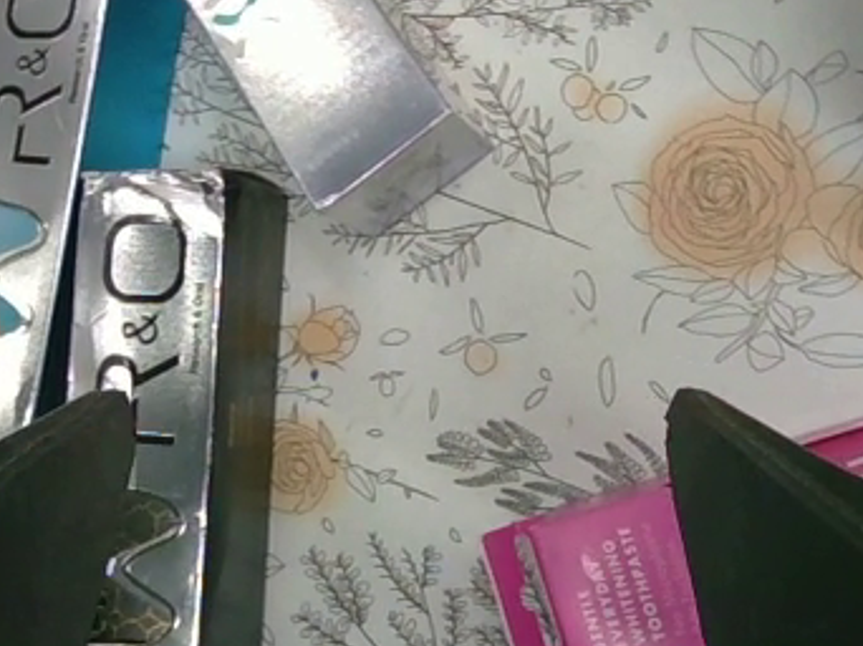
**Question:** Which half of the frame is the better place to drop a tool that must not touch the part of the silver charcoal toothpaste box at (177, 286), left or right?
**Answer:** right

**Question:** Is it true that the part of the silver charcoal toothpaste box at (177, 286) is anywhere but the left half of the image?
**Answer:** no

